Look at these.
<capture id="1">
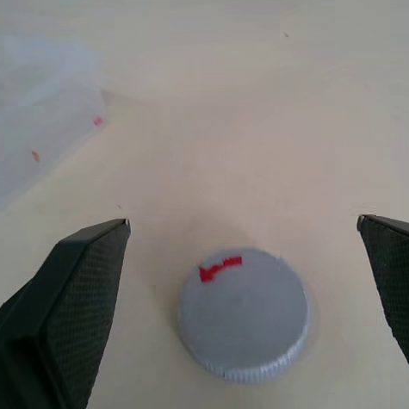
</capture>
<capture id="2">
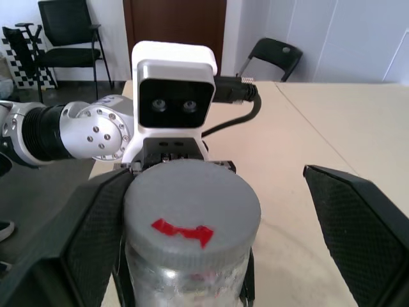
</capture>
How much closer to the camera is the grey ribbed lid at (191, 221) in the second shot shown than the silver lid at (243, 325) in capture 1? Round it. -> 5 cm
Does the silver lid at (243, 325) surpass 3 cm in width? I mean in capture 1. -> yes
